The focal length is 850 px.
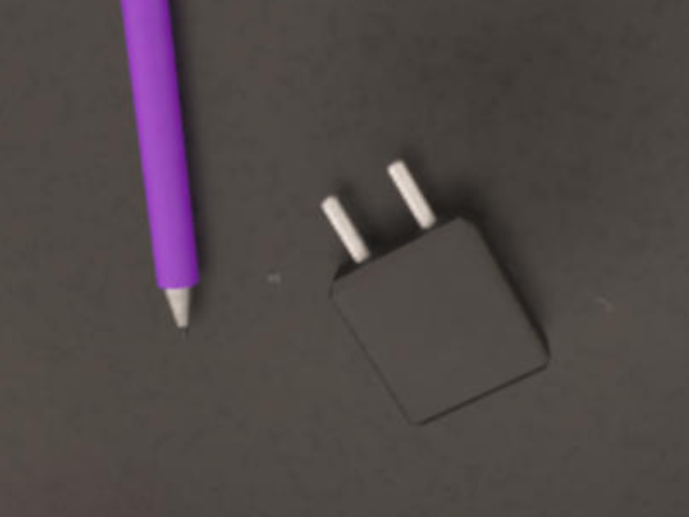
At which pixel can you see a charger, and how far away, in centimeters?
[436, 309], 20.8 centimeters

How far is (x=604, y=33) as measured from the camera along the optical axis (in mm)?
195

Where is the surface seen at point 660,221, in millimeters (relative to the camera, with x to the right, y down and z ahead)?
(80, -9, 209)

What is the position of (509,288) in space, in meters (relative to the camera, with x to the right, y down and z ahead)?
(0.040, 0.007, 0.204)

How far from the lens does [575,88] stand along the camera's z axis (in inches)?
7.89

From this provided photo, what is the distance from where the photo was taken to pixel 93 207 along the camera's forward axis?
230 millimetres

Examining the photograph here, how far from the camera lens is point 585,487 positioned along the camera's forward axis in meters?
0.24

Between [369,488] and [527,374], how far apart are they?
0.07m

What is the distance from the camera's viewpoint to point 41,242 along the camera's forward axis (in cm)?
23.6

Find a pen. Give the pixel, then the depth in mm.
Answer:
(151, 60), 203 mm

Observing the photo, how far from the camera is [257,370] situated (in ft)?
0.79

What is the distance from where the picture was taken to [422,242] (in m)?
0.20

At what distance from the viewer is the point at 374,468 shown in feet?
0.81
